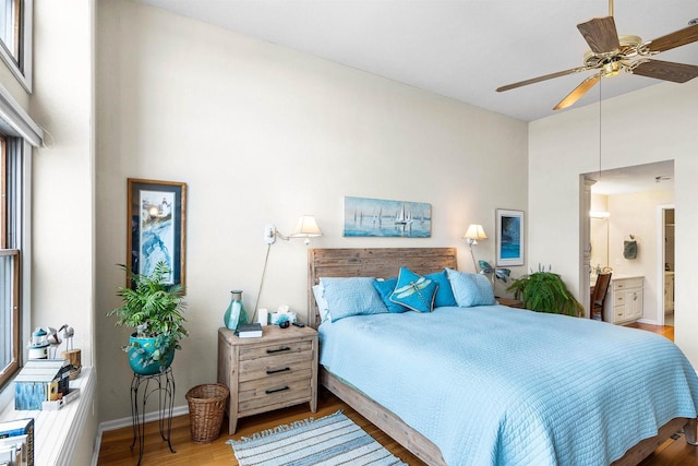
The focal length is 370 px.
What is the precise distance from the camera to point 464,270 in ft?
14.8

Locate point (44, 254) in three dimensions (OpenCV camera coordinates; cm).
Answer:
(-159, 11, 193)

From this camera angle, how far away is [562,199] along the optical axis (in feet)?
15.9

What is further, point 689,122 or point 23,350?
point 689,122

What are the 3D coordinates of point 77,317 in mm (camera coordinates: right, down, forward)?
(-1476, 457, 2010)

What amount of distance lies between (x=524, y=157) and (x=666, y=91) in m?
1.62

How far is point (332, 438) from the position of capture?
2.47m

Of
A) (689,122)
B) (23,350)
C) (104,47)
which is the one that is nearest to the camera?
(23,350)

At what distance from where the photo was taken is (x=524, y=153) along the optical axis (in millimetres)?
5176

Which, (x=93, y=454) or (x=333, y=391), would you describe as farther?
(x=333, y=391)

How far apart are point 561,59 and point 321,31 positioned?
2.23m

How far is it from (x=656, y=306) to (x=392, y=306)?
5676 mm

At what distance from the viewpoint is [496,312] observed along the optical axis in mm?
3252

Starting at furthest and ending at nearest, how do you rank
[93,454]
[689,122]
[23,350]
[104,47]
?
1. [689,122]
2. [104,47]
3. [93,454]
4. [23,350]

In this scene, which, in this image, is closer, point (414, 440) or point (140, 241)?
point (414, 440)

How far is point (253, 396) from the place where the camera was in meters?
2.59

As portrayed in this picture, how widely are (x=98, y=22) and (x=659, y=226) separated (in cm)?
804

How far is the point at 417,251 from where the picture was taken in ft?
13.2

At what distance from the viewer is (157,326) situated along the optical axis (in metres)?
2.26

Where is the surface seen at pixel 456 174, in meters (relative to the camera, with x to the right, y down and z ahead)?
(1.30, -0.71, 4.47)

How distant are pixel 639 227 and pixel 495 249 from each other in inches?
146

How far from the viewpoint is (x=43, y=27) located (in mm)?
1934

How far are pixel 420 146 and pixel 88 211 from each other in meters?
3.20
